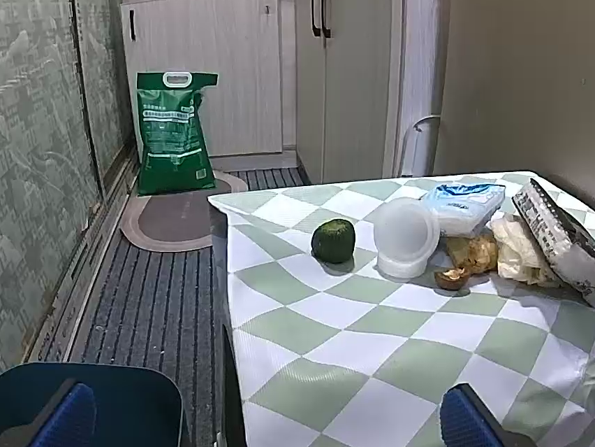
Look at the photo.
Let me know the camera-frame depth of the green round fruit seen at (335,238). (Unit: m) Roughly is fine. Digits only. 0.25
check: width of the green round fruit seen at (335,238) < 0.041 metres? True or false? true
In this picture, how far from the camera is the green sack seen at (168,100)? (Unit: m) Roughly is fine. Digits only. 1.33
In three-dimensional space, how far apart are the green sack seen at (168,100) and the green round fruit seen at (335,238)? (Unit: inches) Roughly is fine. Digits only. 49
